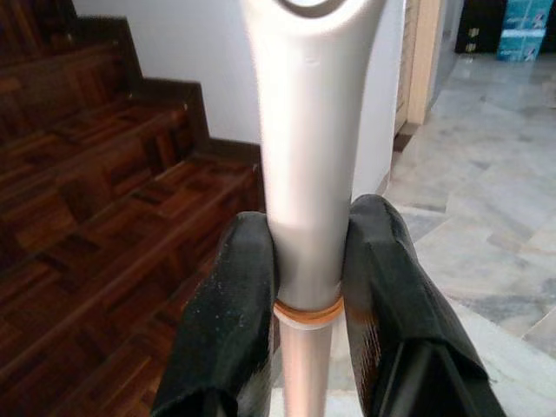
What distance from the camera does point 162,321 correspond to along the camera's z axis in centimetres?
78.4

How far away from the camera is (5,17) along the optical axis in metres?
0.936

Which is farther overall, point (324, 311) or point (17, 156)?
point (17, 156)

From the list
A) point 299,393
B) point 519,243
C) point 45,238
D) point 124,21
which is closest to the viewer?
point 299,393

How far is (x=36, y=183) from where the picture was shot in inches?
29.67

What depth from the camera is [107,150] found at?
84.9 cm

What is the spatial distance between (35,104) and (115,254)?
0.446 m

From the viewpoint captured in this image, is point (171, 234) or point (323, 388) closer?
point (323, 388)

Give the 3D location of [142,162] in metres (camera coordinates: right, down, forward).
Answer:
(-0.371, -0.123, 0.930)

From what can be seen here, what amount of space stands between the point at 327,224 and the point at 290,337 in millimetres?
46

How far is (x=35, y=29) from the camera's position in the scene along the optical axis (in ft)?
3.256

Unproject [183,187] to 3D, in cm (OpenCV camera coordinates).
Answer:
(-25.9, -5.8, 92.5)

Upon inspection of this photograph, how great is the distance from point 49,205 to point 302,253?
0.870 meters

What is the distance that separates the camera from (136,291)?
2.455 ft

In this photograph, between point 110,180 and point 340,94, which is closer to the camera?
point 340,94

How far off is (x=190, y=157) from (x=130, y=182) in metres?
0.209

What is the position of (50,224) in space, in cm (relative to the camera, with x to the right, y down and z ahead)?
(-52.2, 3.4, 79.0)

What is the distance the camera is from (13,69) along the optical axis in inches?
32.21

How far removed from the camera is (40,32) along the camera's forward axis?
1000 millimetres

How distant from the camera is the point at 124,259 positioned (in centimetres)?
75.1

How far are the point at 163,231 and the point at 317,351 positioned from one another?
2.431 feet

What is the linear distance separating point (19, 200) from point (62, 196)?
0.078 metres

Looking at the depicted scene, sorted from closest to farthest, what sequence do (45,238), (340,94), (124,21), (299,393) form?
(340,94) < (299,393) < (45,238) < (124,21)
